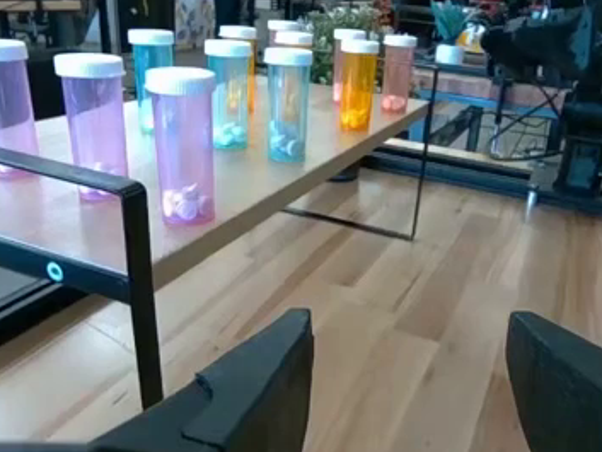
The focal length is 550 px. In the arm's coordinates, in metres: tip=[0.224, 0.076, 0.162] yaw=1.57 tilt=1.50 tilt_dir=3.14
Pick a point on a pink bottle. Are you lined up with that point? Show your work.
Pink bottle: at (179, 84)
Where the gripper would land if it went straight down: below the picture
Offset right in the picture ≈ -0.085 m
Offset up in the picture ≈ 0.121 m
Picture right, in the arm's axes = (cos(yaw), sin(yaw)) = (cos(1.57), sin(1.57)) = (0.001, 1.000)
Picture up, in the arm's axes = (-sin(yaw), cos(yaw)) = (-1.000, 0.001)
Move = offset right * picture right + offset up * picture up = -0.085 * (0.001, 1.000) + 0.121 * (-1.000, 0.001) = (-0.121, -0.085) m
Goal = tip + move = (0.224, 0.076) + (-0.121, -0.085) = (0.103, -0.009) m
Distance to move = sqrt((-0.121)^2 + (-0.085)^2) = 0.148 m
Lined up (within 0.02 m)? 0.148 >= 0.02, so no
